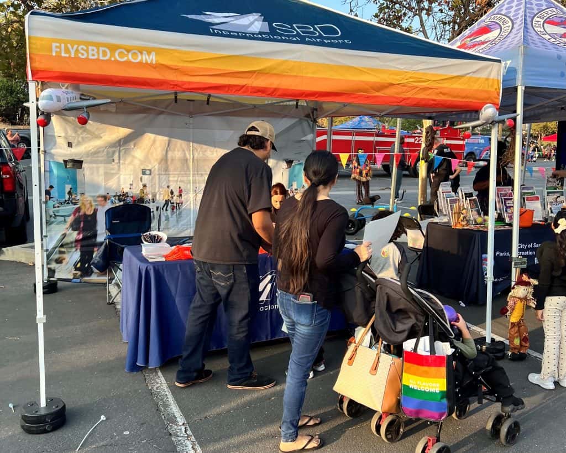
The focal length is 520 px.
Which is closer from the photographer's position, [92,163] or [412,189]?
[92,163]

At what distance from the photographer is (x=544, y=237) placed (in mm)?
6051

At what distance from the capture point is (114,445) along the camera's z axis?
3.00 meters

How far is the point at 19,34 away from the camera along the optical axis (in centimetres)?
1036

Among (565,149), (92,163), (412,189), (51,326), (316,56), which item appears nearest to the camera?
(316,56)

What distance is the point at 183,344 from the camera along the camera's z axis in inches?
143

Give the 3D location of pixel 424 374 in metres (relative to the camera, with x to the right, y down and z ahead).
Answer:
(0.74, 0.77, 2.71)

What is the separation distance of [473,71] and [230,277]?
2.61 meters

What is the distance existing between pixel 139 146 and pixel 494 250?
4.28m

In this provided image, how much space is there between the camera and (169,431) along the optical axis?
3.17 m

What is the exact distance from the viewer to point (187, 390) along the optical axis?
3713 mm

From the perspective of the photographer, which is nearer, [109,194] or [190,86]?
[190,86]

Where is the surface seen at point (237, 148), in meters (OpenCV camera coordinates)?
(-0.30, -0.51, 3.40)

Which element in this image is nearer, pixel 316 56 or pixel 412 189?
pixel 316 56

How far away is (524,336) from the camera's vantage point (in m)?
4.34

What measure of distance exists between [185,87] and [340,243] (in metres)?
1.52

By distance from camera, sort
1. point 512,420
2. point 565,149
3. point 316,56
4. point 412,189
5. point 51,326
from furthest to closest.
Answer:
point 412,189
point 565,149
point 51,326
point 316,56
point 512,420

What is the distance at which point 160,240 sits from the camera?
4695 mm

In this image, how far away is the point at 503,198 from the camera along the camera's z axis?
6078mm

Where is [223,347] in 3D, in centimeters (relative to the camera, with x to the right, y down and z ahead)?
(-49, 100, 425)

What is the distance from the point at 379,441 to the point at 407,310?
0.90 meters

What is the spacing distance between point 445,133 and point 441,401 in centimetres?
2167

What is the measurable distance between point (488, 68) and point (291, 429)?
3.23 m
